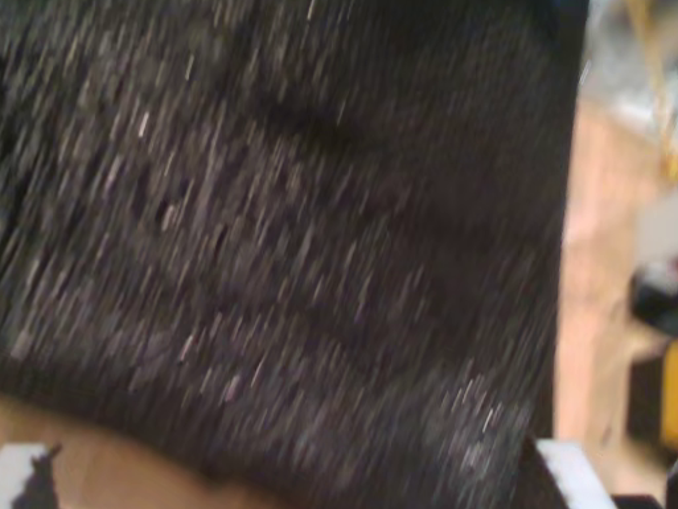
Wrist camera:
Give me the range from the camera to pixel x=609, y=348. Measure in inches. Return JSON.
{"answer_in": 23.3}
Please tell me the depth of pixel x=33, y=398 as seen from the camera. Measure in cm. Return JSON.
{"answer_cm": 34.5}
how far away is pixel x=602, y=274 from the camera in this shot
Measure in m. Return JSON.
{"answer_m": 0.611}
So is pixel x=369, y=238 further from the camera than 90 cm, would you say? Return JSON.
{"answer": false}
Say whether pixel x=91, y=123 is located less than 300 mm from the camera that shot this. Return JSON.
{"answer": false}
